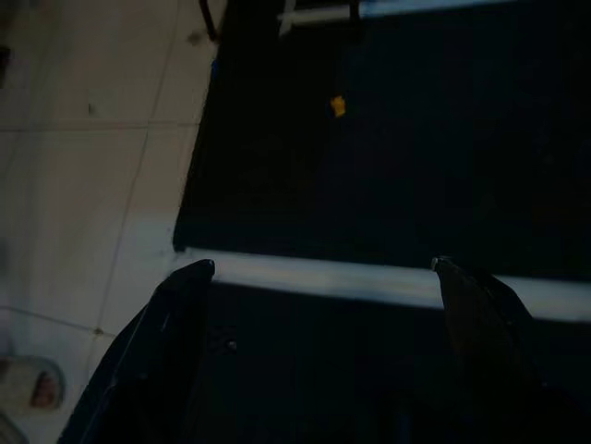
As for pixel 241,78 and pixel 334,278, the farther away is pixel 241,78.
When pixel 121,220 and pixel 407,263 are compared by distance to the camera, the closer is pixel 407,263.
The depth of pixel 255,283 is 78.1 centimetres.
